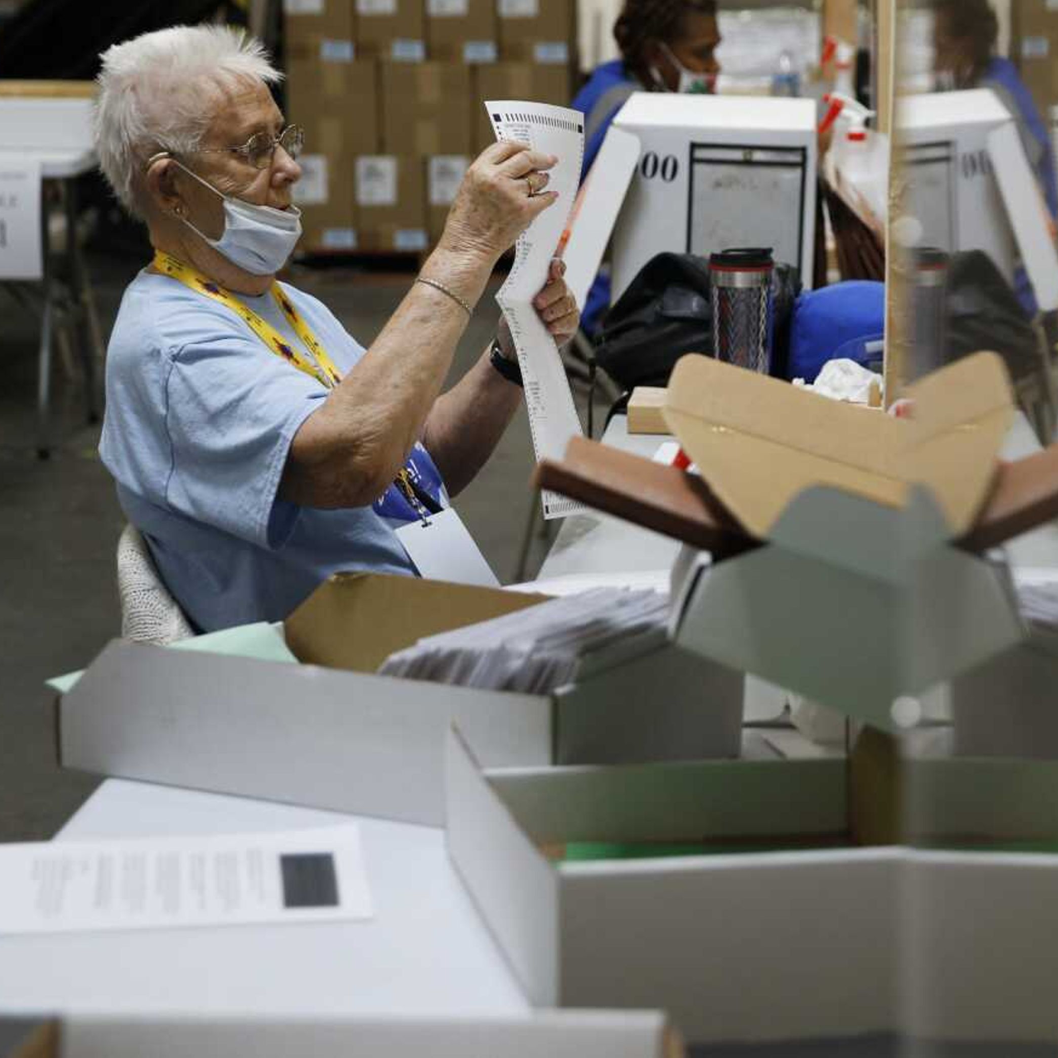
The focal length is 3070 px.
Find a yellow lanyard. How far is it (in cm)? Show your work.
Location: (278, 341)
Edge pixels: (159, 249), (437, 508)
Span in the image = sqrt((437 - 159)^2 + (508 - 249)^2) = 380 px
True span ≈ 38.0 cm
Distance = focal length * true span / span in the image = 3070 * 38.0 / 380 = 307.0 cm
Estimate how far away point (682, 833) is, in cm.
203.7
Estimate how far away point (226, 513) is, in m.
2.883
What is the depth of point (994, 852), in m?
1.819
